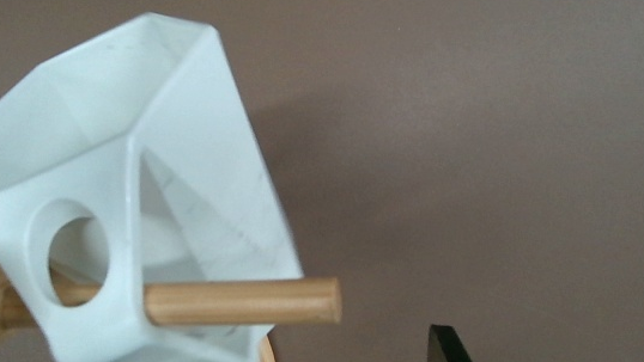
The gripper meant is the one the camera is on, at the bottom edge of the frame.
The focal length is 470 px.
Right now, the round peg is 2.9 inches from the gripper tips.
Right now, the cup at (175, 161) is 3.4 inches from the gripper tips.
